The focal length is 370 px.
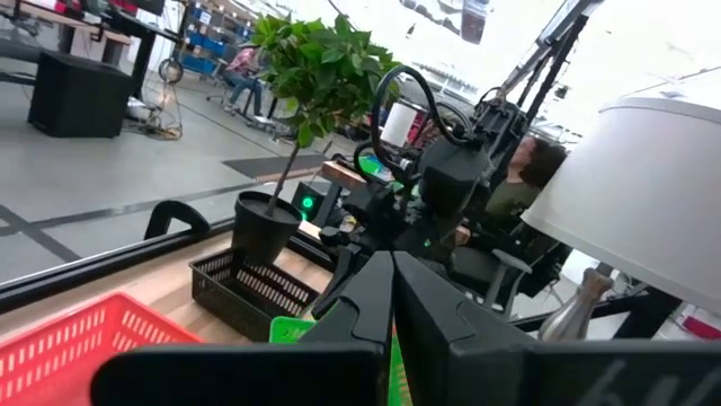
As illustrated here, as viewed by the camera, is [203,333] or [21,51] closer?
[203,333]

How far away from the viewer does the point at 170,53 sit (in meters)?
4.464

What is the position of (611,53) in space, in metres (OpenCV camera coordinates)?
(2.953, -1.811, 4.288)

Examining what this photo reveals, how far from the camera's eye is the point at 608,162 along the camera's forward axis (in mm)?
457

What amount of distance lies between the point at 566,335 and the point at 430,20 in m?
5.436

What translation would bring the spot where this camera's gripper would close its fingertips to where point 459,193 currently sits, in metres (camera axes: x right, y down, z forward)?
(0.088, -0.032, 0.263)

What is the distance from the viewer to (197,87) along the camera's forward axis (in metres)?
6.148

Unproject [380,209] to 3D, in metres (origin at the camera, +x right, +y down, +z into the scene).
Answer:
(0.018, 0.003, 0.384)

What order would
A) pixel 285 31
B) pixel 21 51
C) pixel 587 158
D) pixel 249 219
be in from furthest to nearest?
pixel 21 51
pixel 249 219
pixel 285 31
pixel 587 158

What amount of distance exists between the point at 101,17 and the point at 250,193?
3709 mm

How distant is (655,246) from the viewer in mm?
408

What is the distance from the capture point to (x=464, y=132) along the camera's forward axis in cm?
39.4

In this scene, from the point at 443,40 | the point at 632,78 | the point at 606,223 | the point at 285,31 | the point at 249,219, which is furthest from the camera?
the point at 443,40

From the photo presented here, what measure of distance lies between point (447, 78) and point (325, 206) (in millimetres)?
3770

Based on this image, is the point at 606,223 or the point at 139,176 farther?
the point at 139,176

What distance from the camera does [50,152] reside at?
254.0 centimetres

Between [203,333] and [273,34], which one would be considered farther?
[273,34]

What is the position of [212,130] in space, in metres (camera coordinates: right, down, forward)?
(-2.054, -1.033, 4.962)

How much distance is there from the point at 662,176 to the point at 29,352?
0.645 metres

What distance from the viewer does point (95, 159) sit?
272.4 cm

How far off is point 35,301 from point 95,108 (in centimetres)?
330.0

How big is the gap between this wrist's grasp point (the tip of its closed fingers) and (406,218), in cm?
27.7

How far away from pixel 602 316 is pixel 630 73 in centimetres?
488.6

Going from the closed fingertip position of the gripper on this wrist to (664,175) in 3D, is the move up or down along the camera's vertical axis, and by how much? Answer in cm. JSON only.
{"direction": "up", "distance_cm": 5.4}

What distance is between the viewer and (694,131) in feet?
1.323

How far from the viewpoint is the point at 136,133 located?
141.77 inches

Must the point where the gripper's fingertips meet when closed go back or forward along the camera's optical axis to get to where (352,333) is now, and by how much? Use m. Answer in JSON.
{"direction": "back", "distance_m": 0.050}
